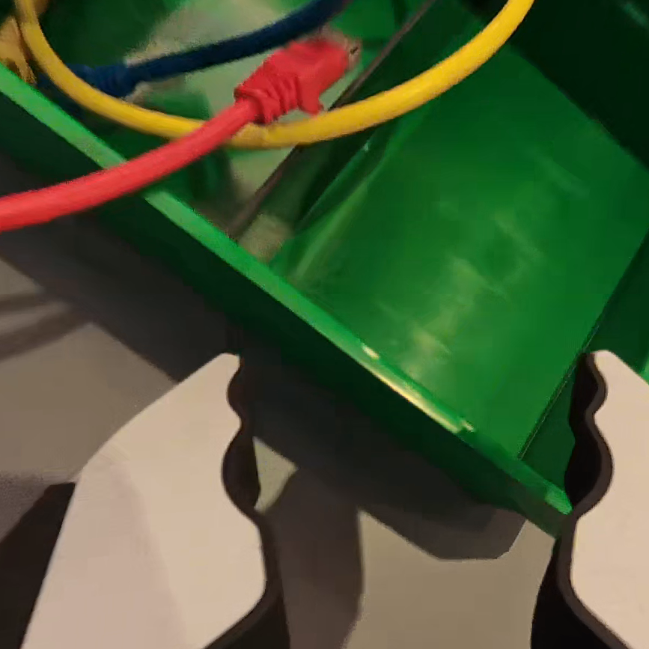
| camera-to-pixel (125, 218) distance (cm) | 18.6 |
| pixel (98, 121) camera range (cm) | 25.0 |
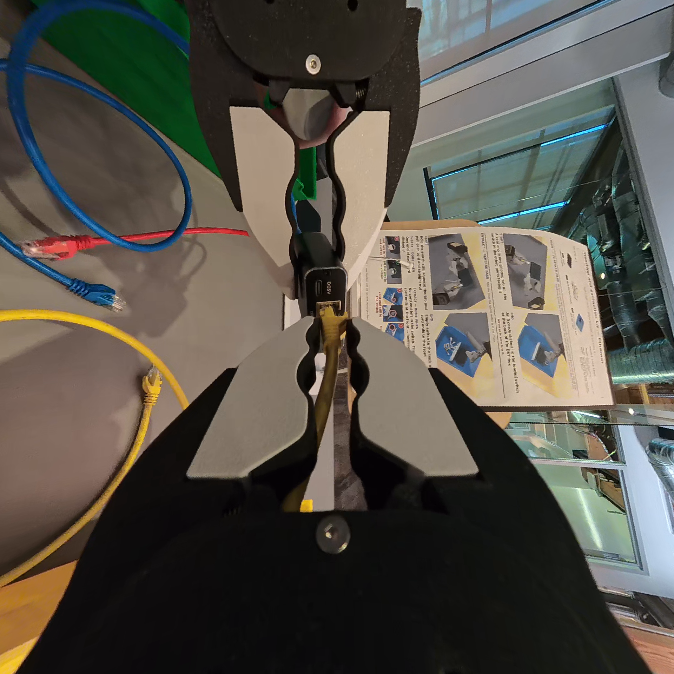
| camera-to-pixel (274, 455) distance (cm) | 6.8 |
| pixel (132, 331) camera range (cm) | 26.9 |
